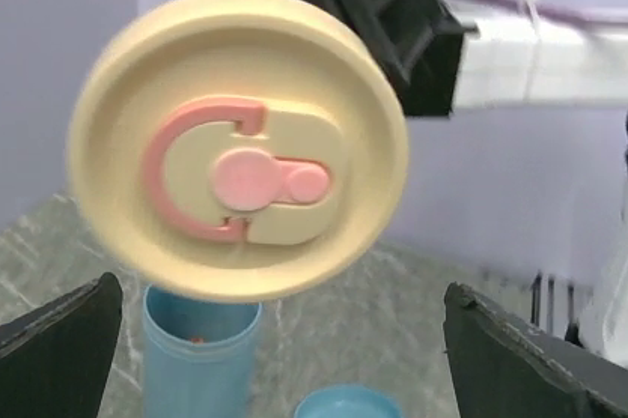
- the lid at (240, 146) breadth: 10.9 cm.
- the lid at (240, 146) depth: 19.1 cm.
